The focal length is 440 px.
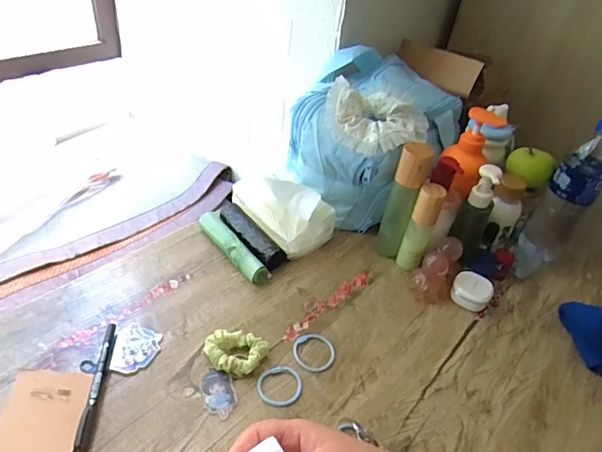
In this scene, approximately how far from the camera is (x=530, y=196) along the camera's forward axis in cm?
69.7

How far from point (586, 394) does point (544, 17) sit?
658mm

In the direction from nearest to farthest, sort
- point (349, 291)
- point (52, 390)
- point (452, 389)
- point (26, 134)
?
point (52, 390)
point (452, 389)
point (349, 291)
point (26, 134)

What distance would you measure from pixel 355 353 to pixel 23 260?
1.967ft

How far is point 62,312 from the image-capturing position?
1.737 ft

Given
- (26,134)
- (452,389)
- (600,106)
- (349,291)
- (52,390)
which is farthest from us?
(26,134)

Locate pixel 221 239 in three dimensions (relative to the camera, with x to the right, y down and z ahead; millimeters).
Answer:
(-113, 19, 633)

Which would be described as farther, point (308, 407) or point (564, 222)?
point (564, 222)

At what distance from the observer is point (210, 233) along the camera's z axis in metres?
0.652

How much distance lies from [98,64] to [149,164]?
299 mm

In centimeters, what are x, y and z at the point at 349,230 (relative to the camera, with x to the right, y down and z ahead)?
(7.8, 0.6, 70.9)

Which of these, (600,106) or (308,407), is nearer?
(308,407)

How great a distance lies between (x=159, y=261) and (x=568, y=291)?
602 millimetres

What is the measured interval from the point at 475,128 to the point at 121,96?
971mm

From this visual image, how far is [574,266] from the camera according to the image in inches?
27.90

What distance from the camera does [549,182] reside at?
661 millimetres

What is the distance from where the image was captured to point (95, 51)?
1148mm

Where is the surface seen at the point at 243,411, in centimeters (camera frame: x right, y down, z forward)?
(-6.0, 19.3, 46.3)

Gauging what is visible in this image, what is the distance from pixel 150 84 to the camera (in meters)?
1.259

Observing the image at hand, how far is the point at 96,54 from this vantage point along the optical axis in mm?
1154

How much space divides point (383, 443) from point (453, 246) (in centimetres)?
28.7

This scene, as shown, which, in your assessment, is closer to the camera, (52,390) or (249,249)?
(52,390)

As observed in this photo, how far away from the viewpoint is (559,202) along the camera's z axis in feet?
2.111
